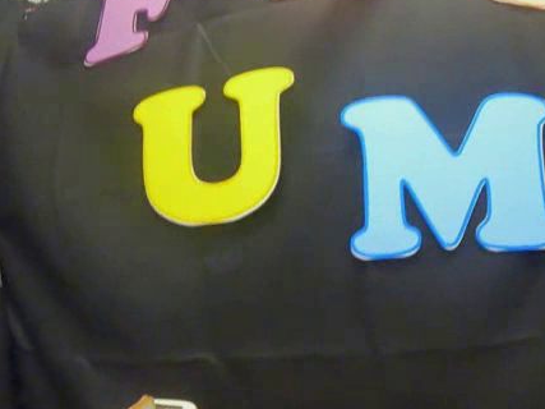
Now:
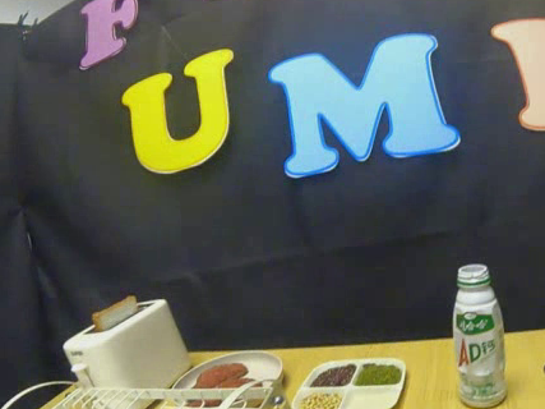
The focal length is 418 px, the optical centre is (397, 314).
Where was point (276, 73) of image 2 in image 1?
[350, 115]
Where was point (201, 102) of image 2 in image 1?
[243, 136]
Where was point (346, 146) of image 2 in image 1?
[432, 228]
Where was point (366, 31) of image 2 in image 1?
[466, 79]
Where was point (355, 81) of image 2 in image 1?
[452, 144]
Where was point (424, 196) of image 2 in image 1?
[510, 297]
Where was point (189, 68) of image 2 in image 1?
[231, 86]
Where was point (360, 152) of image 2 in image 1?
[449, 238]
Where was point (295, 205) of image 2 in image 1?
[358, 292]
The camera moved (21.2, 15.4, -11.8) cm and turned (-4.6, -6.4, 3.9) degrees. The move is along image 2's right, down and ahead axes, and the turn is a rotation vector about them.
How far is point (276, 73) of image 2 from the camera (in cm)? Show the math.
Same point in image 1: (350, 115)
Lens distortion: too large to triangulate
Depth by eye ≈ 69.5 cm
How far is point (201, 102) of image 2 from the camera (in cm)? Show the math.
Same point in image 1: (243, 136)
Lens distortion: too large to triangulate
Depth by eye ≈ 72.4 cm
